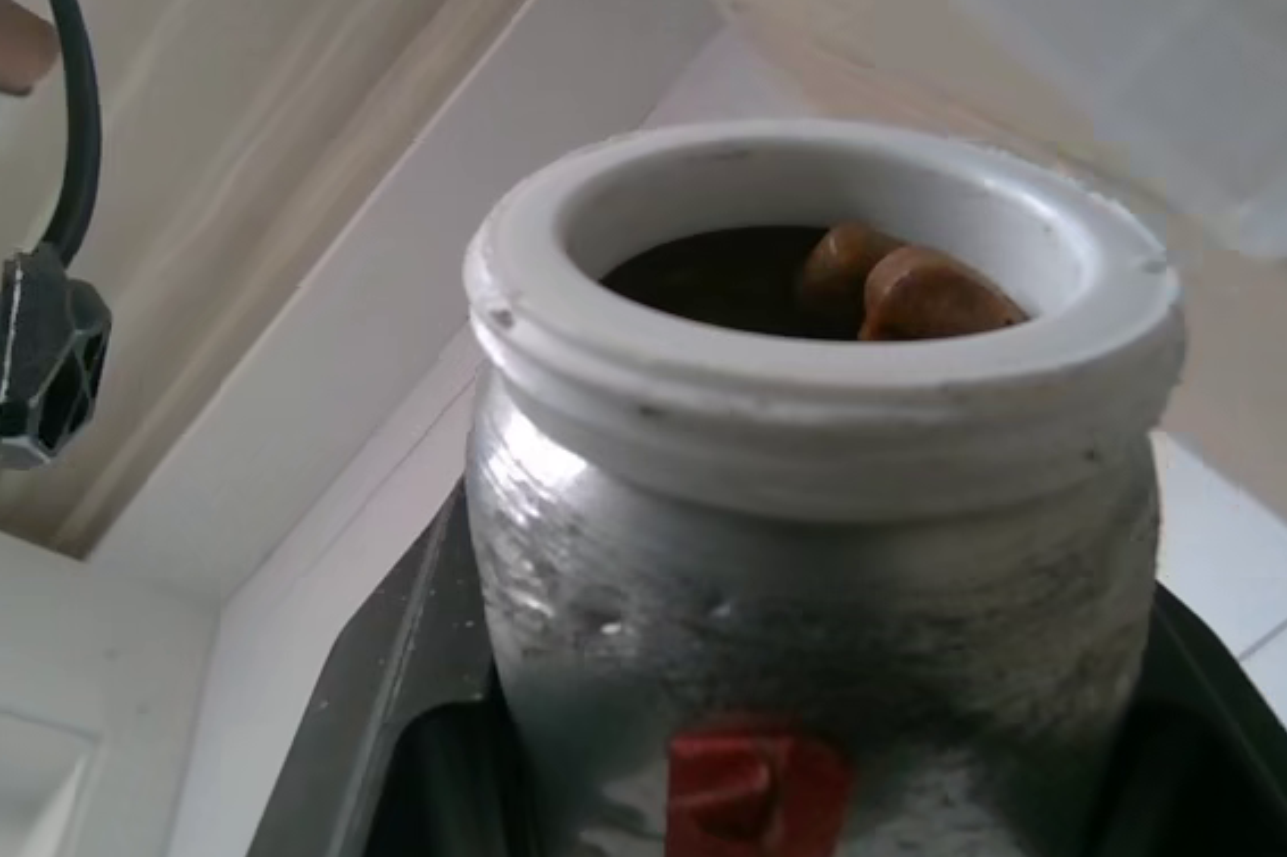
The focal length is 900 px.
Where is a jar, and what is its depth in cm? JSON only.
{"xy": [699, 555], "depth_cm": 5.3}
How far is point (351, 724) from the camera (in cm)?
5.8
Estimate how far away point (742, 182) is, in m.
0.065
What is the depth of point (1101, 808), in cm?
6.3
